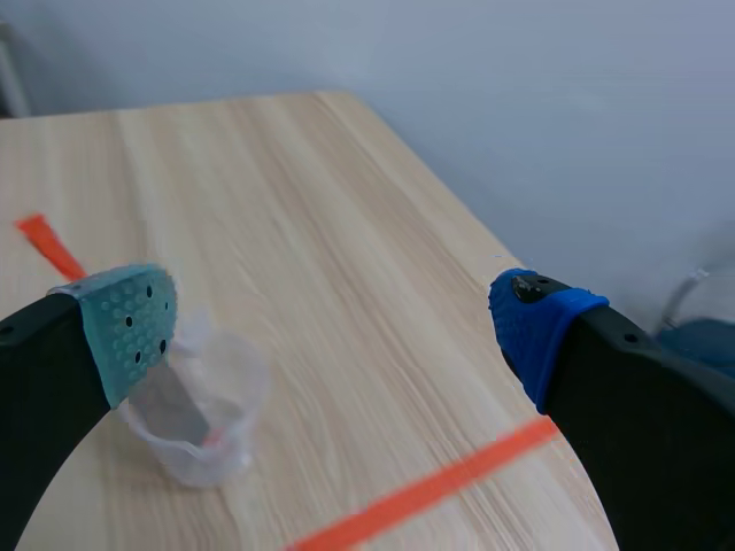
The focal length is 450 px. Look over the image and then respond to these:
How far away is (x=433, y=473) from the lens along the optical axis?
361 mm

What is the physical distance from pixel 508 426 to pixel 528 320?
0.335 m

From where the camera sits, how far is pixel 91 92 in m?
0.854

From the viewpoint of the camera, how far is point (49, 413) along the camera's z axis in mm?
81

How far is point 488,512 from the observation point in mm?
345

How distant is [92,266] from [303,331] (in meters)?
0.229

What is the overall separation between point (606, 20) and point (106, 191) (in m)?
0.756

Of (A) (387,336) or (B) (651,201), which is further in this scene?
(B) (651,201)

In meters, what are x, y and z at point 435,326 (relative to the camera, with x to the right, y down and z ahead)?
(0.063, 0.056, 0.466)

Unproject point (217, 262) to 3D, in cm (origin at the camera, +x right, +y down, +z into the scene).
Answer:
(-17.0, -1.2, 48.4)

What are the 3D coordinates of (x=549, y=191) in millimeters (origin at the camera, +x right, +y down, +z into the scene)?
(353, -166, 907)

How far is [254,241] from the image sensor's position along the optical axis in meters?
0.515

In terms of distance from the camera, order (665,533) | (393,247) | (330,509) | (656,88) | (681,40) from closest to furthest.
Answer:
(665,533) → (330,509) → (393,247) → (681,40) → (656,88)

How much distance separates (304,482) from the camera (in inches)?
13.47

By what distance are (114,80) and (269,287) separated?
0.645 m

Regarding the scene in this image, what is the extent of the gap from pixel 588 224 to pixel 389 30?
56.7 cm

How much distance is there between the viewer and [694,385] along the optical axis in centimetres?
6.3

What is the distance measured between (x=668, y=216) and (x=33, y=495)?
1084 mm

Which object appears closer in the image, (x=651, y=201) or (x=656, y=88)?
(x=656, y=88)

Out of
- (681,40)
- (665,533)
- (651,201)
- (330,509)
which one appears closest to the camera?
(665,533)

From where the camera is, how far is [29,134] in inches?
23.15

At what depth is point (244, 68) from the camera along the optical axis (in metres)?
0.794
